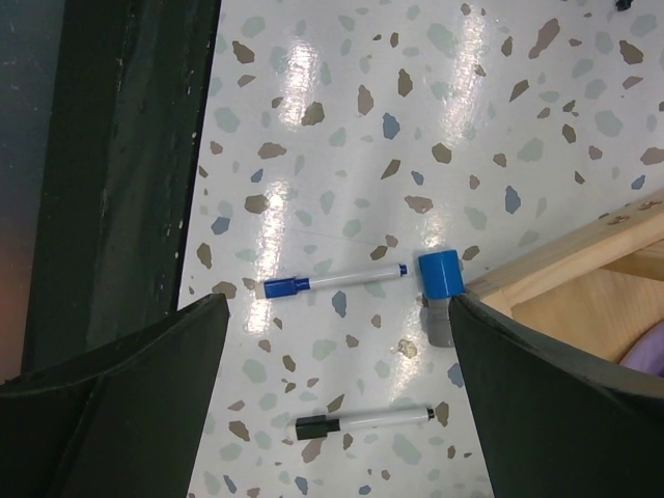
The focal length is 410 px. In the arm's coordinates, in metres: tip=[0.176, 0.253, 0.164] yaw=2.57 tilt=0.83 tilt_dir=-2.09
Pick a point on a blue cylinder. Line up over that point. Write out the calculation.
Blue cylinder: at (439, 267)
Spot straight below the gripper: (349, 269)
Offset right in the picture ≈ 0.061 m
Offset up in the picture ≈ 0.003 m
Picture right, in the arm's axes = (cos(yaw), sin(yaw)) = (cos(2.57), sin(2.57)) = (-0.841, 0.541)
Picture up, in the arm's axes = (-sin(yaw), cos(yaw)) = (-0.541, -0.841)
Move = offset right × picture right + offset up × picture up = 0.061 × (-0.841, 0.541) + 0.003 × (-0.541, -0.841) = (-0.053, 0.030) m
Target = tip + move = (0.176, 0.253) + (-0.053, 0.030) = (0.123, 0.283) m
Distance to move = √((-0.053)² + 0.030²) = 0.061 m
Lined up before the move (within 0.02 m)? 0.061 ≥ 0.02, so no
